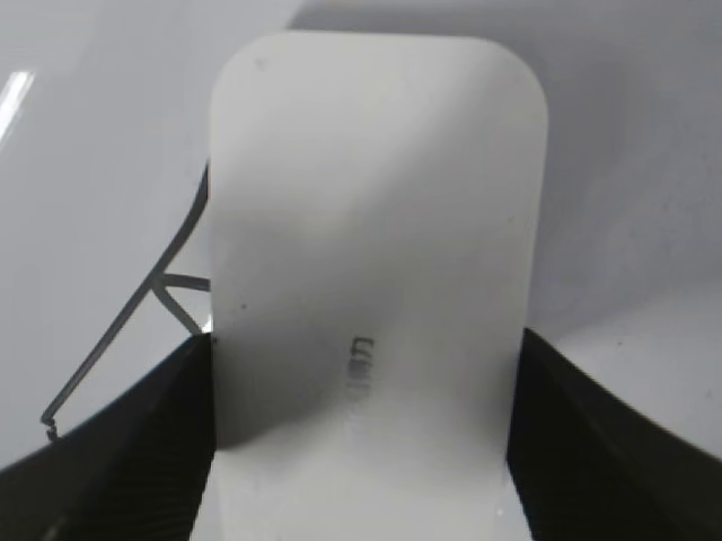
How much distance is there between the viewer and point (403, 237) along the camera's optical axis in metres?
0.110

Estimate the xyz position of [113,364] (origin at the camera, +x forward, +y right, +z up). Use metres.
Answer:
(0.161, -0.072, -0.033)

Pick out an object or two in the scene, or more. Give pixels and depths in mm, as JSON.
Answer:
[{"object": "eraser", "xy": [372, 281], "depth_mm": 112}]

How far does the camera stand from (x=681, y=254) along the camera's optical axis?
0.135 metres

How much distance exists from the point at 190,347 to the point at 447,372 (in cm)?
5.2

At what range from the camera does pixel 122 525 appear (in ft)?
0.237

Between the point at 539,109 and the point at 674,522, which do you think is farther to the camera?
the point at 539,109

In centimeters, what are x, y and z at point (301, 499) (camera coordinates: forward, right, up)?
(12.2, -1.4, -5.5)

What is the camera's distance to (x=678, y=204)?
132 millimetres

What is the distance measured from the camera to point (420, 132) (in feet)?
0.348

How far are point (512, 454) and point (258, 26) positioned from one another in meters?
0.109

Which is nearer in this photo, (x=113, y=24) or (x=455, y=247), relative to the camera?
(x=455, y=247)

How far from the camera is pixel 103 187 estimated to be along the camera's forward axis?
147 millimetres

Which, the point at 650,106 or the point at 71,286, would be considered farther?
the point at 71,286

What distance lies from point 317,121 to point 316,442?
0.222 feet

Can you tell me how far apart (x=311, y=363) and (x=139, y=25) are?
0.090 metres

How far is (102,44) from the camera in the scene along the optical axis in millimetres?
135

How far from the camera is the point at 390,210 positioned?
109mm
